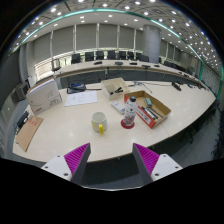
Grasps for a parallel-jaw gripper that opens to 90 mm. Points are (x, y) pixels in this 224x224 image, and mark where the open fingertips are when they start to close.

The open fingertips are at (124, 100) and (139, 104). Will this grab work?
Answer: Yes

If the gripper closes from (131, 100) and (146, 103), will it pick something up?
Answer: No

